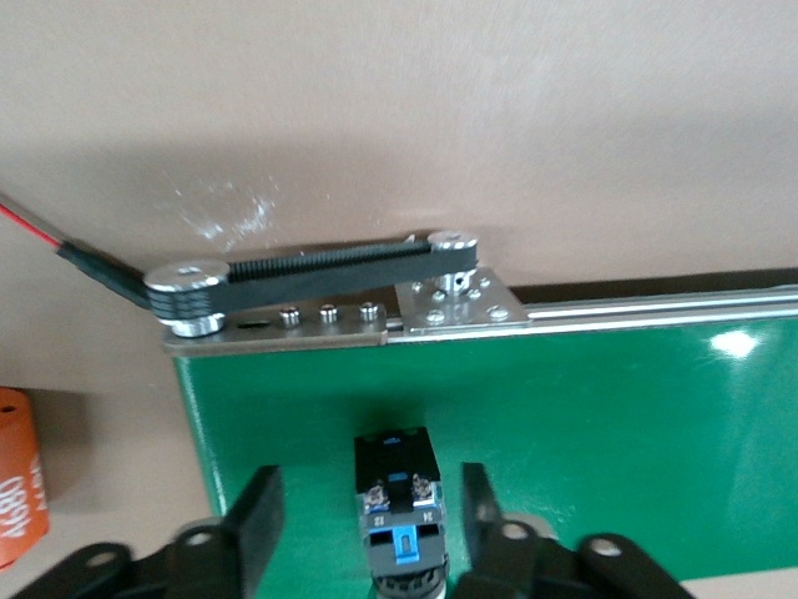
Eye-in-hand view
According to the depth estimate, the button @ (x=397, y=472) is 17 centimetres from the camera.
